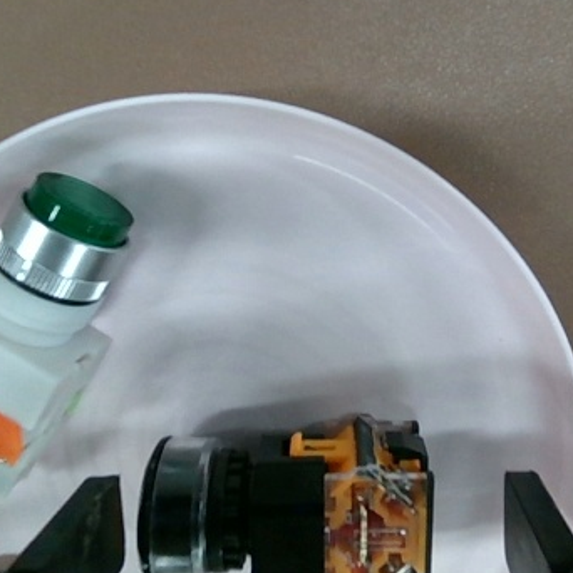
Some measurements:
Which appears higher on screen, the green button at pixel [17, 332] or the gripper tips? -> the green button at pixel [17, 332]
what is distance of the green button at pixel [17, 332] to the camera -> 14.4 cm
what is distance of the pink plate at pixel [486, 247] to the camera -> 15.4 cm
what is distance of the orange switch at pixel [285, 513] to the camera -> 14.8 cm
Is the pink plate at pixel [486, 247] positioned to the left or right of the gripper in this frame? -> right
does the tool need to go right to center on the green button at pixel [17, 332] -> no
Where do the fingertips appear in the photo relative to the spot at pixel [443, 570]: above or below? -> above
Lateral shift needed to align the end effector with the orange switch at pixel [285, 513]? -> 0.5 cm left
